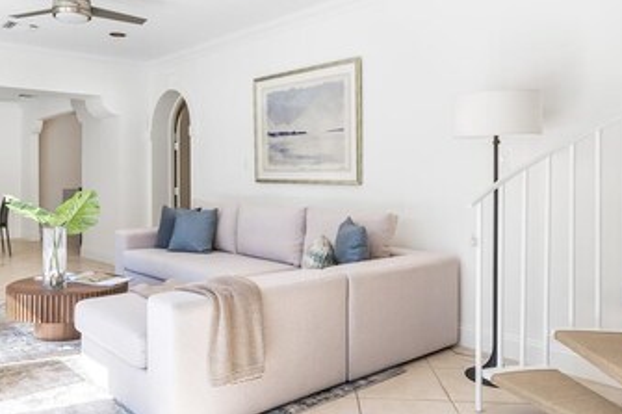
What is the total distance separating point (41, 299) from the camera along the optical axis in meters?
3.53

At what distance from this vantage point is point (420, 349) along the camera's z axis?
349 centimetres

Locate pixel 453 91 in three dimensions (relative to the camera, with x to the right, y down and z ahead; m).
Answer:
(0.94, -0.77, 3.82)

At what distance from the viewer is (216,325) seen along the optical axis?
7.86ft

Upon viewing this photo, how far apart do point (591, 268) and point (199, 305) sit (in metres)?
2.22

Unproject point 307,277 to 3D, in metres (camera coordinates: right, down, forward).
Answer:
(-0.03, 0.35, 2.81)

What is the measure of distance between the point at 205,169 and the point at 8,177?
4.99 m

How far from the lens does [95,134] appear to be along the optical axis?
719 centimetres

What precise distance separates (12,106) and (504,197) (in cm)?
850

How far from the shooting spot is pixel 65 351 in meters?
3.46

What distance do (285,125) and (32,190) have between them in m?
6.12

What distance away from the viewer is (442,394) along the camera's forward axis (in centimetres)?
300

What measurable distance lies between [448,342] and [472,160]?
1.18 metres

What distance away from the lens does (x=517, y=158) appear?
354 cm

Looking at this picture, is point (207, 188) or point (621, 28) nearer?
point (621, 28)

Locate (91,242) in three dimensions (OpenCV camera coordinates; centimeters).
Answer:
(-294, 47, 729)

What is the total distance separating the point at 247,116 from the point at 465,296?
2.76 metres

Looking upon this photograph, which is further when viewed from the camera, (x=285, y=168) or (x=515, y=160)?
(x=285, y=168)

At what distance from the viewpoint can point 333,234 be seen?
13.5ft

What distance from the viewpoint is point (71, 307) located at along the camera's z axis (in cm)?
356

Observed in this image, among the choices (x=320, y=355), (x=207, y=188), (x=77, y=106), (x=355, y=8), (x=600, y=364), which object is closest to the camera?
(x=600, y=364)

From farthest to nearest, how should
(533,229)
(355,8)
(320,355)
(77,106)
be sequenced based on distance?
(77,106) → (355,8) → (533,229) → (320,355)

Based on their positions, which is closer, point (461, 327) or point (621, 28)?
point (621, 28)
